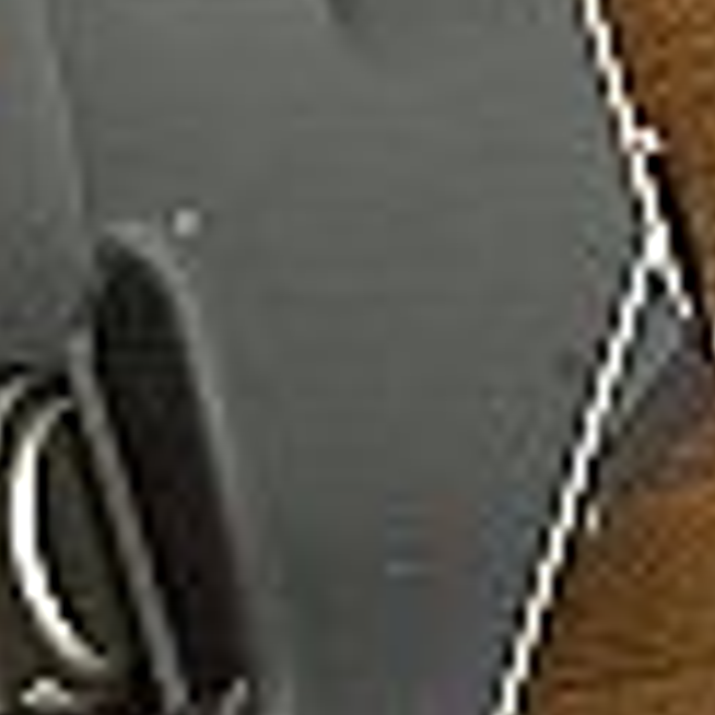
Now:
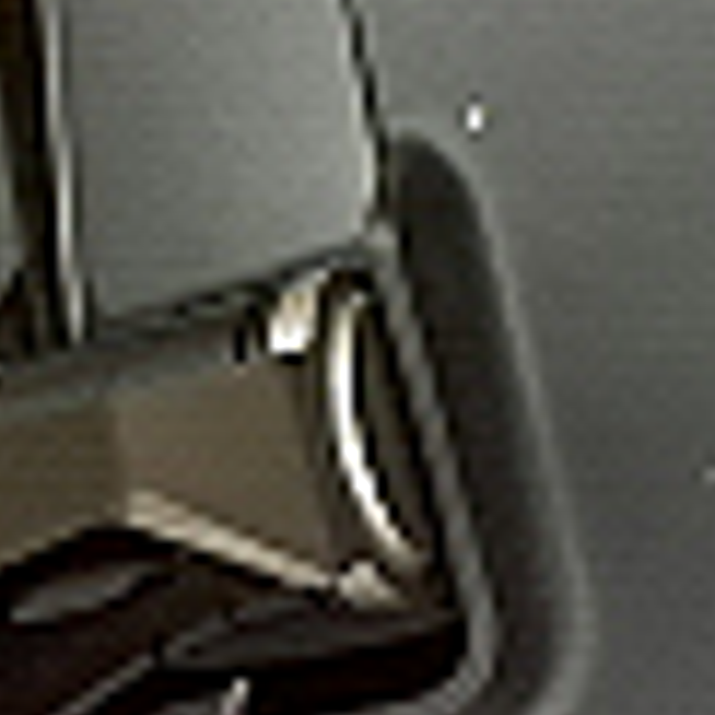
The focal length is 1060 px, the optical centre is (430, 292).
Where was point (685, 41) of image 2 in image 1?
[371, 157]
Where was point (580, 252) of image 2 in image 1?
[272, 357]
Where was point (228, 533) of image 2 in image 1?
out of view
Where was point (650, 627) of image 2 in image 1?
[333, 711]
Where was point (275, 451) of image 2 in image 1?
out of view
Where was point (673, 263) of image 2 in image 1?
[357, 370]
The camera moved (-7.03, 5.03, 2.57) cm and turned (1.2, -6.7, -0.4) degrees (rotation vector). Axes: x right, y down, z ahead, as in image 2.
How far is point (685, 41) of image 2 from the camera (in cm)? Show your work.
Same point in image 1: (371, 157)
Lens distortion: small
Without the rotation = (371, 157) rotated by (-1.2, 6.7, 0.4) degrees = (496, 180)
Parallax in x = 496 − 685 = -189 px
Pixels from centre = 496 − 430 = 66 px
Depth = (focal length × move right − pixels from centre × move ahead) ÷ parallax = (1060 × (-7.03) − 66 × 2.57) ÷ (-189) = (-7451.8 − 169.62) ÷ (-189) = -7621.42 ÷ (-189) = 40.3 cm
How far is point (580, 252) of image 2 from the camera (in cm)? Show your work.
Same point in image 1: (272, 357)
Lens distortion: small
Without the rotation = (272, 357) rotated by (-1.2, 6.7, 0.4) degrees = (396, 378)
Parallax in x = 396 − 580 = -184 px
Pixels from centre = 396 − 430 = -34 px
Depth = (focal length × move right − pixels from centre × move ahead) ÷ parallax = (1060 × (-7.03) − (-34) × 2.57) ÷ (-184) = (-7451.8 − (-87.38)) ÷ (-184) = -7364.42 ÷ (-184) = 40.0 cm
